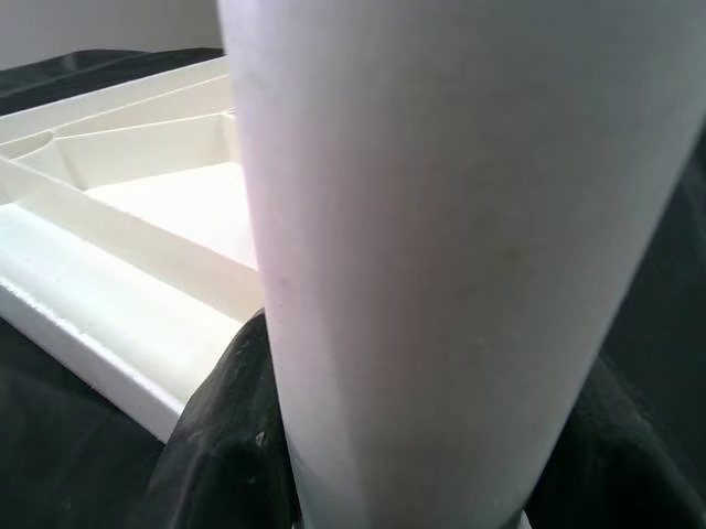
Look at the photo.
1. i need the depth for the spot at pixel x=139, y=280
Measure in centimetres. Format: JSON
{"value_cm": 19.0}
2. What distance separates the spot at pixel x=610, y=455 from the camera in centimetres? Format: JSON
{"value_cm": 5.6}
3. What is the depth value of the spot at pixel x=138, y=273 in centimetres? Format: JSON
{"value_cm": 19.4}
